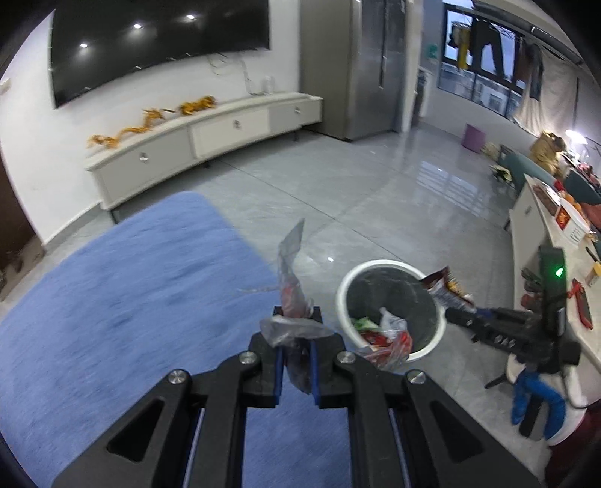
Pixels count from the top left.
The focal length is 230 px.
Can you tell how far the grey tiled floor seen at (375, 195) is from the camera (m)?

~1.24 metres.

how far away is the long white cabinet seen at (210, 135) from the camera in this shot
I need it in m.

~1.24 metres.

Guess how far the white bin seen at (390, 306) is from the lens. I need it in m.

~0.59 metres.

